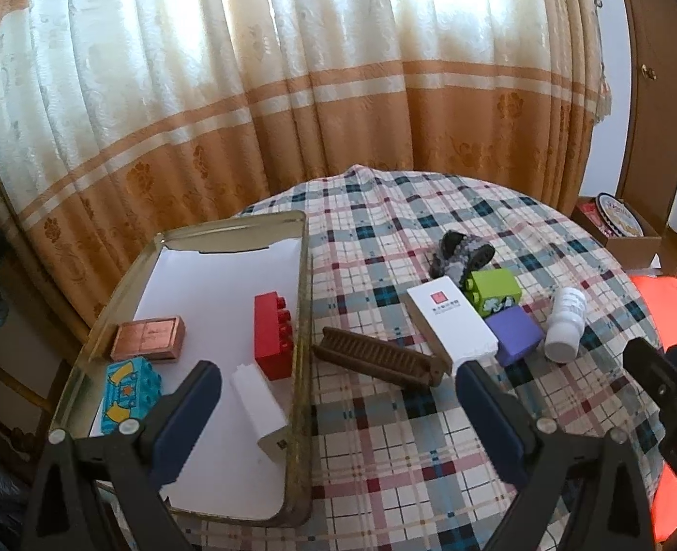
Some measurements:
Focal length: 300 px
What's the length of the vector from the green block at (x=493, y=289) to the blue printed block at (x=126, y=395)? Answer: 11.5 in
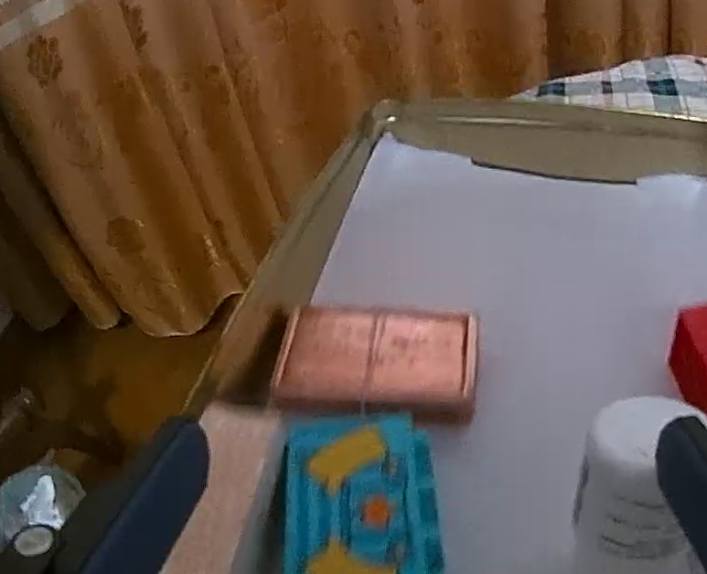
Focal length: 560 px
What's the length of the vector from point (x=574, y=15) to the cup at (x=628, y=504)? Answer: 21.7 in
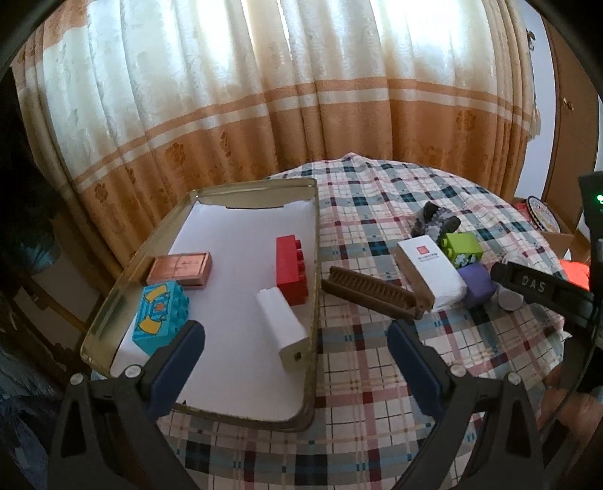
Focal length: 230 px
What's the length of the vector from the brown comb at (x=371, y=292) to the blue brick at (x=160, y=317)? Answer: 7.2 in
